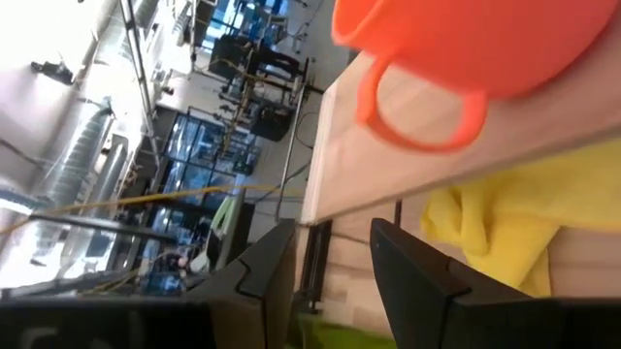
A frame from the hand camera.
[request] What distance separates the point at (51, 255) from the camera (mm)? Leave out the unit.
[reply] 3764
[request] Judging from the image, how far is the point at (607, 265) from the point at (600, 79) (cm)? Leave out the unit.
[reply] 17.1
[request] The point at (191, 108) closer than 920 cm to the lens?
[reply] yes
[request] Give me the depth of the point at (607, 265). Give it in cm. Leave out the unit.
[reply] 22.2
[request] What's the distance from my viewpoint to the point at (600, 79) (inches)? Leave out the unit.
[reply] 4.9
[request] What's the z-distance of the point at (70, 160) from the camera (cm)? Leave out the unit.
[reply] 396.0
